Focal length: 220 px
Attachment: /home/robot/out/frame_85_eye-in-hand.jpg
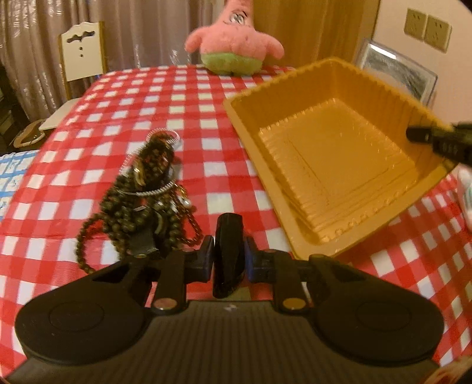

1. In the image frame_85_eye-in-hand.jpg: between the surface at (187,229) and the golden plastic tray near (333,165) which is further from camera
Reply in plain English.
The golden plastic tray near (333,165) lies farther out.
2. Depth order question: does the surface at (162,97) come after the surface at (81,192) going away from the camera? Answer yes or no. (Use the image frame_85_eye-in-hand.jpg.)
Yes
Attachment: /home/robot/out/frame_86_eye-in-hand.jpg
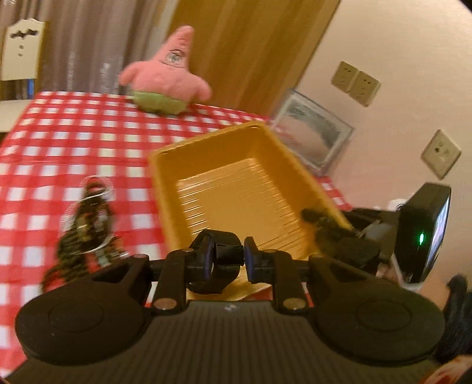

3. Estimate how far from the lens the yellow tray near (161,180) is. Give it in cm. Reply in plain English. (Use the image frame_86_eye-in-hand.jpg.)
Close to 31.7 centimetres.
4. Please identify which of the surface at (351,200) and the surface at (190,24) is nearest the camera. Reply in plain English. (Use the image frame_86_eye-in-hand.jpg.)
The surface at (190,24) is in front.
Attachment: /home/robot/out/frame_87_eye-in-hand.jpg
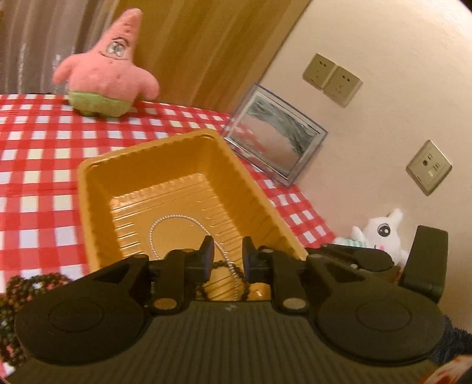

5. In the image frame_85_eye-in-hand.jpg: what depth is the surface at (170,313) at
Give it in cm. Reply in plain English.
Close to 5.6 centimetres.
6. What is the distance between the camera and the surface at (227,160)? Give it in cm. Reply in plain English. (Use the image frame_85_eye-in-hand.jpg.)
That's 28.7 centimetres.
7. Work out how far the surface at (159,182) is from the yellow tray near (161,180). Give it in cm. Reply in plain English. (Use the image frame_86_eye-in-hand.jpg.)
Just about 0.7 centimetres.
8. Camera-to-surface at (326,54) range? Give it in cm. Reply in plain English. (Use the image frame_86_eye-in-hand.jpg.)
Roughly 61.1 centimetres.
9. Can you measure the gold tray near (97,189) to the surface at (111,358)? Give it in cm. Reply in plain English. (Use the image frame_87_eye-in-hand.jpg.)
That's roughly 28.2 centimetres.
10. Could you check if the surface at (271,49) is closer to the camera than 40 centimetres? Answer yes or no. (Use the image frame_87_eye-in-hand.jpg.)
No
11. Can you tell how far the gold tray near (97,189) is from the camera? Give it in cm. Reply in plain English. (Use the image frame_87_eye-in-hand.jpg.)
Depth: 26.6 centimetres.
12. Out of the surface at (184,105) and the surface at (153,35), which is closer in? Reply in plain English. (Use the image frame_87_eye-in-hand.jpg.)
Going with the surface at (153,35).
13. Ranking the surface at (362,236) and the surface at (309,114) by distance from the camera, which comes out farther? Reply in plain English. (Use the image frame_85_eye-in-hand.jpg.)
The farther one is the surface at (309,114).
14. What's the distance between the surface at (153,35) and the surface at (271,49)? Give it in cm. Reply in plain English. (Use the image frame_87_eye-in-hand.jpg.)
I get 37.5 centimetres.
